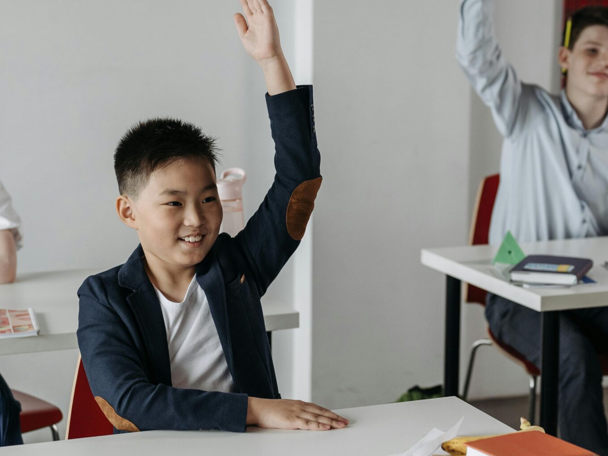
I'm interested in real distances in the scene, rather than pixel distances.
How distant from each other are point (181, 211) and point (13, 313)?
762 millimetres

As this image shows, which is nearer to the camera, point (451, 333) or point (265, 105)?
point (451, 333)

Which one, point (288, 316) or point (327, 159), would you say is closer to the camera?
point (288, 316)

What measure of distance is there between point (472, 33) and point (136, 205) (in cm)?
150

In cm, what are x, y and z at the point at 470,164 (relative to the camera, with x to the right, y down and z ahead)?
(63, -24, 403)

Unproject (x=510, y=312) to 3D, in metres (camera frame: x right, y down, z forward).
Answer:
(0.58, 0.24, 2.96)

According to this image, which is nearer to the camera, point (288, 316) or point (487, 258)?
point (288, 316)

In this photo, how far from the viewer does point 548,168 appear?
3.19 metres

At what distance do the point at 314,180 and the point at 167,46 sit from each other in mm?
2017

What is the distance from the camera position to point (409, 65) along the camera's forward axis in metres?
3.72

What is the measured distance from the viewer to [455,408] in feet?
5.70

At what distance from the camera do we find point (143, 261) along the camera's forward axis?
5.95 ft

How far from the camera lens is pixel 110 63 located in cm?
368

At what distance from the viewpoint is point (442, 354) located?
395 cm

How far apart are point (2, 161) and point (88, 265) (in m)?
0.48

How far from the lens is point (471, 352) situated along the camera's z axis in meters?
3.50

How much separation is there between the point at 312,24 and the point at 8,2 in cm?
102

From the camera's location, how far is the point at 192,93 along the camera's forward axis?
12.5 feet

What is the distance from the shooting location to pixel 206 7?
148 inches

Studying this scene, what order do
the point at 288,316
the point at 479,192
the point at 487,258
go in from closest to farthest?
the point at 288,316 → the point at 487,258 → the point at 479,192

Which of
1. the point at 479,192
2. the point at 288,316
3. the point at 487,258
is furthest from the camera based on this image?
the point at 479,192

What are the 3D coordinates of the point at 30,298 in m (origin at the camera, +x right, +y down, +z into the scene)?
(-0.66, 0.17, 2.54)

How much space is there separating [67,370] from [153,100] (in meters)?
1.03
